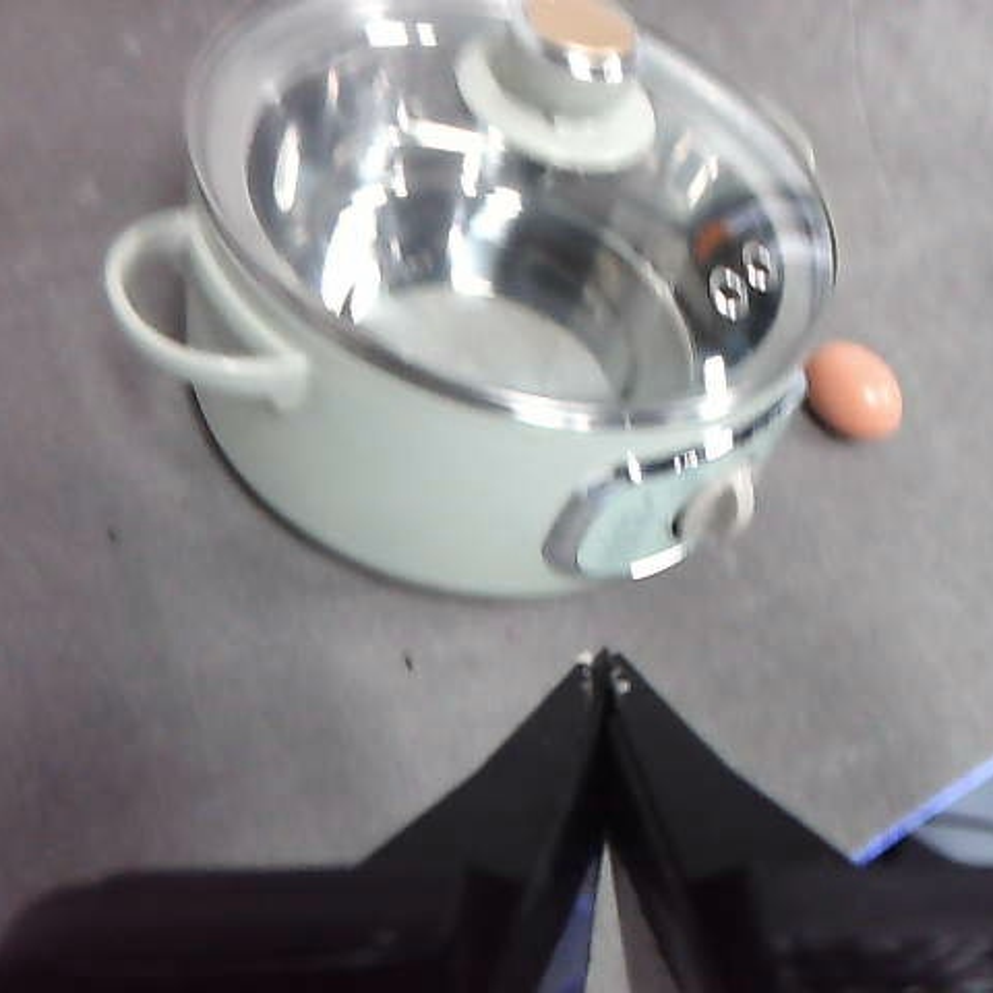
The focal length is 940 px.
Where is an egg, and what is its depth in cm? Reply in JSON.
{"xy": [857, 402], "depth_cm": 50.2}
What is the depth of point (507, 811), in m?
0.088
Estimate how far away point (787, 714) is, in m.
0.408
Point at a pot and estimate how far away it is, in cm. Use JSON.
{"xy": [507, 263], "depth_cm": 47.2}
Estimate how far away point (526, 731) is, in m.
0.105
